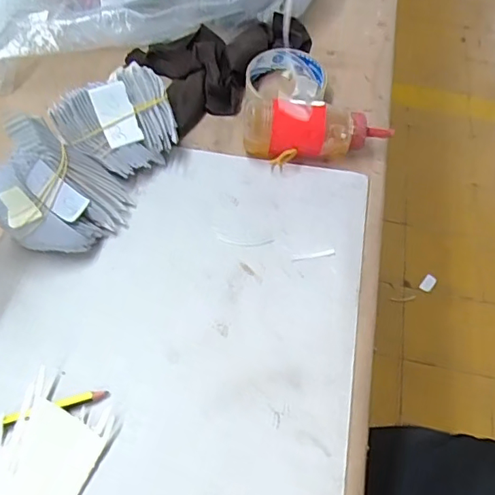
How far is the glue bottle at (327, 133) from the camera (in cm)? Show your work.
Edges: (244, 127), (393, 132)
Physical size ≈ 13.9 cm
Size in pixels = sqrt((393 - 244)^2 + (132 - 127)^2) = 149 px
Focal length ≈ 530 px
Distance from the camera = focal length * physical size / size in pixels = 530 * 13.9 / 149 = 49.4 cm
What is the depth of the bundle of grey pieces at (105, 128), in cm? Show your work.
Edges: (58, 132), (164, 83)
Physical size ≈ 10.6 cm
Size in pixels = sqrt((164 - 58)^2 + (132 - 83)^2) = 117 px
Distance from the camera = focal length * physical size / size in pixels = 530 * 10.6 / 117 = 48.0 cm
